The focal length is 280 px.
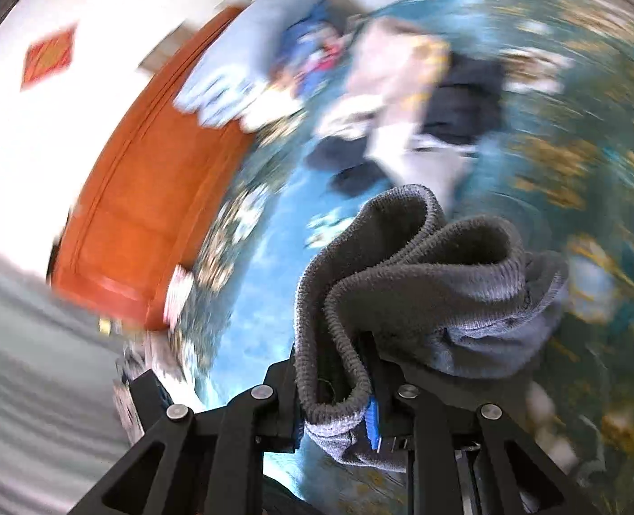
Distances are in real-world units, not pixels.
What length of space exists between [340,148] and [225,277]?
442 mm

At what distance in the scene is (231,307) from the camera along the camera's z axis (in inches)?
24.36

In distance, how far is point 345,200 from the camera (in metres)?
0.472

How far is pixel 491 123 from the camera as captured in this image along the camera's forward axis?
0.306 metres

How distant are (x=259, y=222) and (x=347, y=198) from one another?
0.279 meters

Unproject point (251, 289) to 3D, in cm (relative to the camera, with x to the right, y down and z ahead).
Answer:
(-14.0, 6.8, 58.1)

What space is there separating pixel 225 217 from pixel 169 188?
0.233 meters

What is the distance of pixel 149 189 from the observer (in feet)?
2.587

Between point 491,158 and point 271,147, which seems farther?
point 271,147

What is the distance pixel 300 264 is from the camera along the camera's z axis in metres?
0.492

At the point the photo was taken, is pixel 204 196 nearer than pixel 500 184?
No

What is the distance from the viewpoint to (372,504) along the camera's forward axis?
8.81 inches

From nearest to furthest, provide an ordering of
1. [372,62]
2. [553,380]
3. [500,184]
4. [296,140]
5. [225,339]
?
[553,380] < [500,184] < [372,62] < [225,339] < [296,140]

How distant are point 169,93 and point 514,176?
0.975 meters

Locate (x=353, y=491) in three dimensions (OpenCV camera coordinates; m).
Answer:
(0.041, 0.287, 0.248)

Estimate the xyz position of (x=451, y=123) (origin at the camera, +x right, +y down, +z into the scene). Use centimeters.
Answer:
(18.6, -19.1, 32.3)

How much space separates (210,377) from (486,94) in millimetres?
794

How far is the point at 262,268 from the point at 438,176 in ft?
1.312

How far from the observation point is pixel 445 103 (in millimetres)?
309

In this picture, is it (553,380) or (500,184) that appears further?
(500,184)

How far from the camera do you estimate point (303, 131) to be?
0.703 metres

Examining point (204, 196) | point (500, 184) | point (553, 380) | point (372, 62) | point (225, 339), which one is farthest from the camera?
point (204, 196)

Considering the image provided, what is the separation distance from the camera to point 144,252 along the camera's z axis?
0.830 meters
